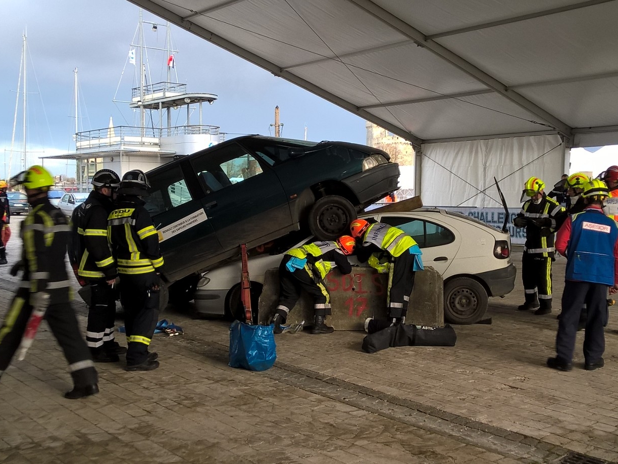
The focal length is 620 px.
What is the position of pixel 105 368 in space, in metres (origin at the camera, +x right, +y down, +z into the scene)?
(-1.96, 1.31, 6.04)

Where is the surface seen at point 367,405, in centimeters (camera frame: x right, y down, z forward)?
(47, 137, 491)

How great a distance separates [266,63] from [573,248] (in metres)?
11.6

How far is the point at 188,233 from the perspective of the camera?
792 cm

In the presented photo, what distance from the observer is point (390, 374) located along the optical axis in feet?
18.9

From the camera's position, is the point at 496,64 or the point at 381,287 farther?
the point at 496,64

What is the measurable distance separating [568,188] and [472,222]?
1393 millimetres

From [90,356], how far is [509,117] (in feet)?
45.2

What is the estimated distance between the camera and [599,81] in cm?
1297

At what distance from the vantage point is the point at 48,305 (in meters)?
4.79

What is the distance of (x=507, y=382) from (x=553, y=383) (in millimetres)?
413

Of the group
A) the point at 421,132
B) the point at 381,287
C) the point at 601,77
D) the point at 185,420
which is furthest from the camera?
the point at 421,132

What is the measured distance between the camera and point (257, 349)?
5.80 meters

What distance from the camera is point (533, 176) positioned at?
17398 millimetres

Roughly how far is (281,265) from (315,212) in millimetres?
978

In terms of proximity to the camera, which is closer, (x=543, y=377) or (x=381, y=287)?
(x=543, y=377)

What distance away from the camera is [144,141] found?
121ft

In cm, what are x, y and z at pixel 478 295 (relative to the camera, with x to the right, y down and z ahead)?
(216, 81, 786)

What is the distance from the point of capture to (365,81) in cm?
1575

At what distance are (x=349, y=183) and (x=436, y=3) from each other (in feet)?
15.9

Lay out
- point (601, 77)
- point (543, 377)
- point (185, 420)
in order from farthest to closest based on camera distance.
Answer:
point (601, 77) → point (543, 377) → point (185, 420)

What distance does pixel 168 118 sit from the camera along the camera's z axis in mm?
38497

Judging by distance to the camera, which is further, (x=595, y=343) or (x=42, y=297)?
(x=595, y=343)
